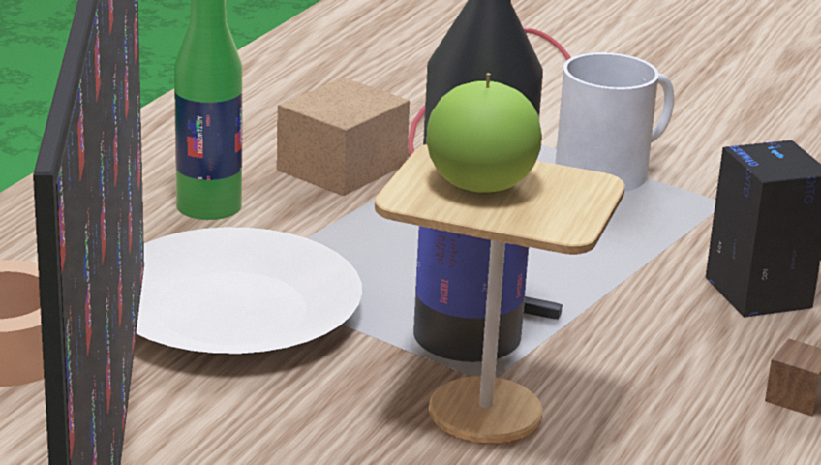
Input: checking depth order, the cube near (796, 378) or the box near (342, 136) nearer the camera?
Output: cube
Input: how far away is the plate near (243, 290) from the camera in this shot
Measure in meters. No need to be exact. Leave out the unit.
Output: 1.5
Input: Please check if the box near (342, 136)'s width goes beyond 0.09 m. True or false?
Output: true
